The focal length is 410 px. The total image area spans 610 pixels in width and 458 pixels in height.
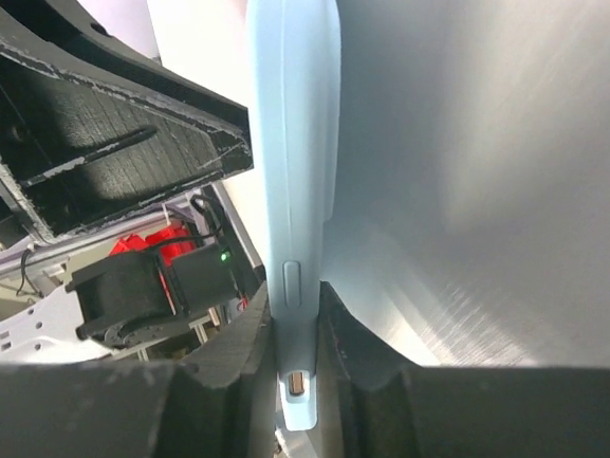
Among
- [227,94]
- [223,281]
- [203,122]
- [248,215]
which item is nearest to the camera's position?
[203,122]

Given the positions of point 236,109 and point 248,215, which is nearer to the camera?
point 236,109

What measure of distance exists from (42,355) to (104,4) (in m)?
0.404

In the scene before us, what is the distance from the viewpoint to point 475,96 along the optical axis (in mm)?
82

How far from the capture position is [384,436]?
0.138ft

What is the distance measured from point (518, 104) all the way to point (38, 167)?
0.145m

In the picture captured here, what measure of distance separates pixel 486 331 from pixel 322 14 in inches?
3.25

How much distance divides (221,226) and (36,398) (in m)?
0.400

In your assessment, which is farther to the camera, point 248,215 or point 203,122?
point 248,215

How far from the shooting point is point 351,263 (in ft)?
0.538

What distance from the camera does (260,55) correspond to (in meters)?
0.070

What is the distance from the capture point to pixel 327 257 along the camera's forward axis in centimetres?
18.7

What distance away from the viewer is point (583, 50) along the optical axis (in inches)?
2.42

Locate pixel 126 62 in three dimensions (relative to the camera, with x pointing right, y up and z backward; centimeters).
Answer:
(-6.7, 6.2, -15.3)

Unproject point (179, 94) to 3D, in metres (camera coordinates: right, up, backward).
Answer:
(-0.047, 0.050, -0.154)

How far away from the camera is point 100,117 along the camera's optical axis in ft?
0.433

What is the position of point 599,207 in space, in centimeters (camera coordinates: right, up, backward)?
(4.8, 0.3, -6.7)

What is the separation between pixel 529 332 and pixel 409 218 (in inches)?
1.65

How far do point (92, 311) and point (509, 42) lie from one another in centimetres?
37.0

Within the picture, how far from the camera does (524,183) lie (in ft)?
0.256

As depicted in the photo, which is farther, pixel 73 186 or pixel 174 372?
pixel 73 186

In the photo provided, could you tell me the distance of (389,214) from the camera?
0.124 m

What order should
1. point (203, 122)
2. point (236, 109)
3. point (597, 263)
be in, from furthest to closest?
point (236, 109) → point (203, 122) → point (597, 263)
